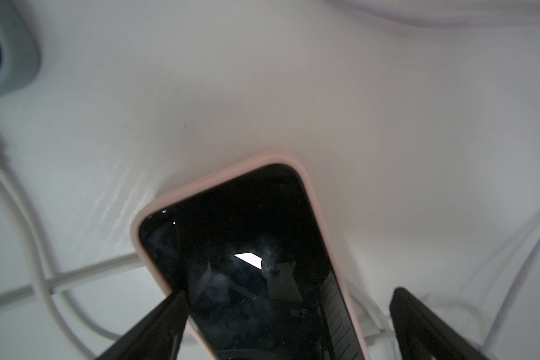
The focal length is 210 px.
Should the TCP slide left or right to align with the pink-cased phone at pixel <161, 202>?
left
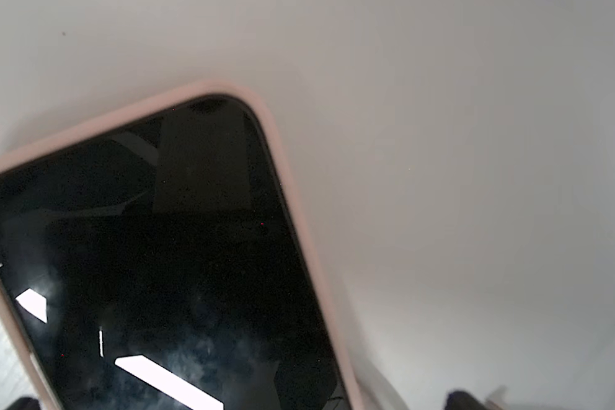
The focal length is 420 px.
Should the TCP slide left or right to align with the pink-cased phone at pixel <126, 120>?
left
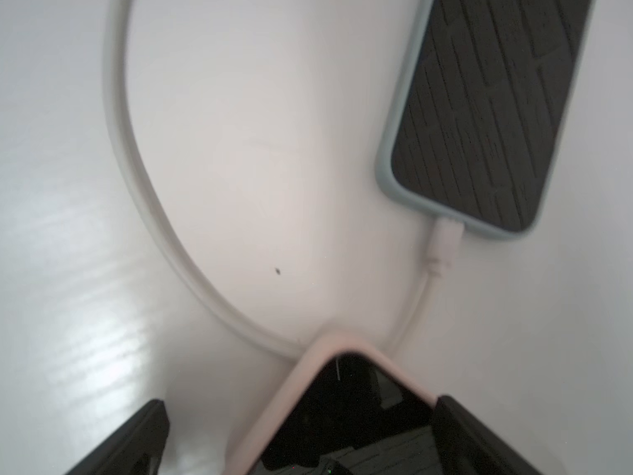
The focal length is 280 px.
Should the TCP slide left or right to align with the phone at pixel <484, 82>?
right
